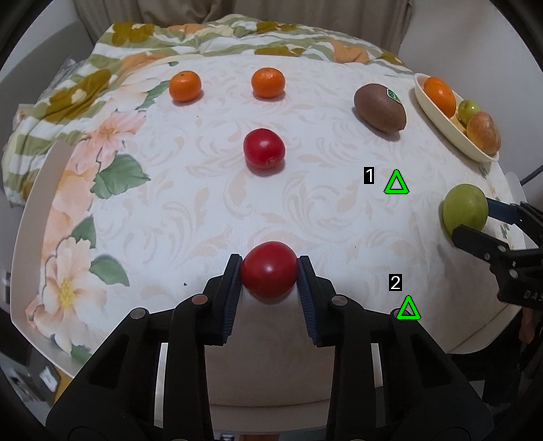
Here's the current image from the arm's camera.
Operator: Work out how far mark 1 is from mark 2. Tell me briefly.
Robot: Estimated: 11 cm.
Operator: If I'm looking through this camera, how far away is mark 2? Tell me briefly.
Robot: That's 12 cm.
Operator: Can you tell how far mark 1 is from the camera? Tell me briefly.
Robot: Its depth is about 17 cm.
